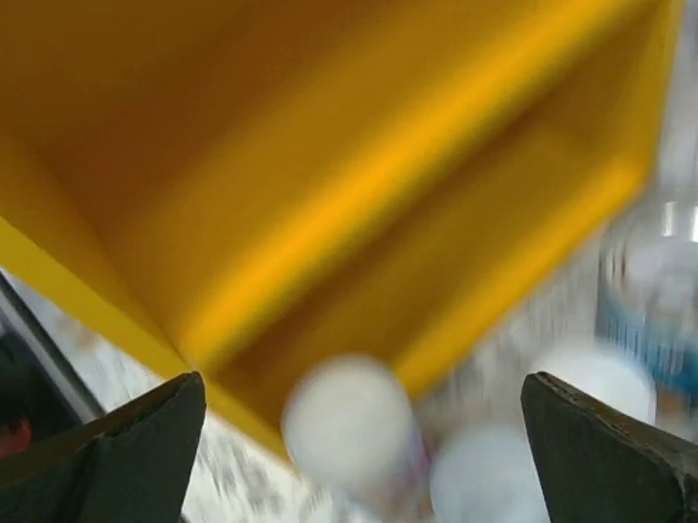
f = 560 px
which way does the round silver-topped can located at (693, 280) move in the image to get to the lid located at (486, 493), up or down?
down

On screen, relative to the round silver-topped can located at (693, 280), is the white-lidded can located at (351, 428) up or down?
down

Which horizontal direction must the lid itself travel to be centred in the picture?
left

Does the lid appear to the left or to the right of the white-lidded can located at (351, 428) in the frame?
right

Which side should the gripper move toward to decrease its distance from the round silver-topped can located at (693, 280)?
right

